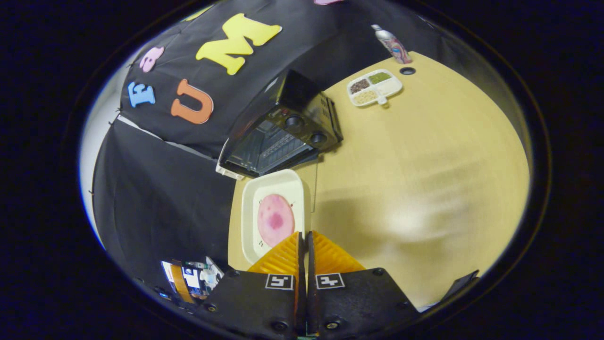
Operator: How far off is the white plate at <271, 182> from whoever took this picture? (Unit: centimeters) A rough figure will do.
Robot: around 21 cm
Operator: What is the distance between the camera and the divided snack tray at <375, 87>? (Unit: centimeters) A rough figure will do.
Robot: around 32 cm
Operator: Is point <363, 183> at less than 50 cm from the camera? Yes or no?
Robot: yes
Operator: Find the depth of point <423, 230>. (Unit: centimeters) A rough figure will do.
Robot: around 17 cm
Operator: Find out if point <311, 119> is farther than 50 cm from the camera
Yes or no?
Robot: no
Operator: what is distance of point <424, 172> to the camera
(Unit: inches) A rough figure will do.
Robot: around 8 in
